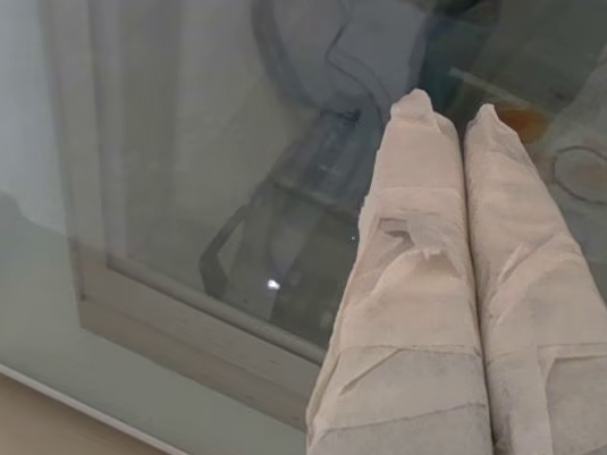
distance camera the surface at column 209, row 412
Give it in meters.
0.258 m.
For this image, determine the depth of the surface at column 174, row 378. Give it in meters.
0.251 m.
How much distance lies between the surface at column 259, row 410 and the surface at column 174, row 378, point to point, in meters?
0.030 m.
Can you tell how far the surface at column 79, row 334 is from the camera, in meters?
0.254 m.
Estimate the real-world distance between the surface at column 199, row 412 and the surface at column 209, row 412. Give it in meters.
0.005 m.
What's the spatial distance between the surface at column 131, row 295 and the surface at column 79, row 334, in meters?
0.038 m.
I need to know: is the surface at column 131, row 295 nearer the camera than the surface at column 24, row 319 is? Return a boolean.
True
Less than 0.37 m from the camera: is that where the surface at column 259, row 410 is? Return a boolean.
True
